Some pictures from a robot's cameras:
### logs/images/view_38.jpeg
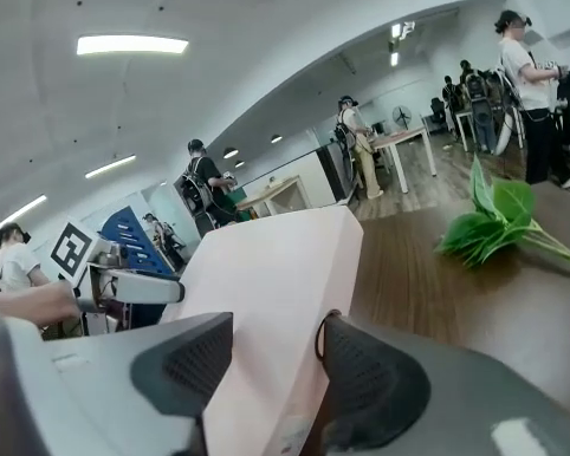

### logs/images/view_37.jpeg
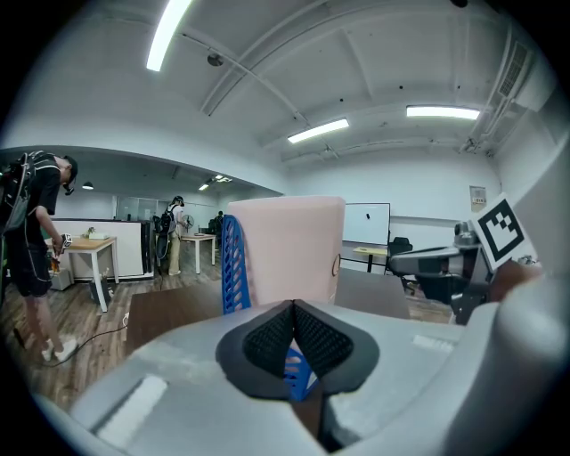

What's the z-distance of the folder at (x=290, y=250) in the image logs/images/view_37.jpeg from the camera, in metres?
0.17 metres
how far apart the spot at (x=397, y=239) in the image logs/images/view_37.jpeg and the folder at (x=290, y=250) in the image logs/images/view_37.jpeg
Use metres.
3.18 metres
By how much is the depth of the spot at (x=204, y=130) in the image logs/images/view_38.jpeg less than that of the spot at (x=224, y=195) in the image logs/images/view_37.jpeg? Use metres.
2.79 metres
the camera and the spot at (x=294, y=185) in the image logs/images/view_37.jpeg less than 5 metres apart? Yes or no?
yes
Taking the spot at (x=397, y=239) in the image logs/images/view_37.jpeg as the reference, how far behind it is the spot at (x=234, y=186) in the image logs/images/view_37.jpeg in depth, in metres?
3.40 metres
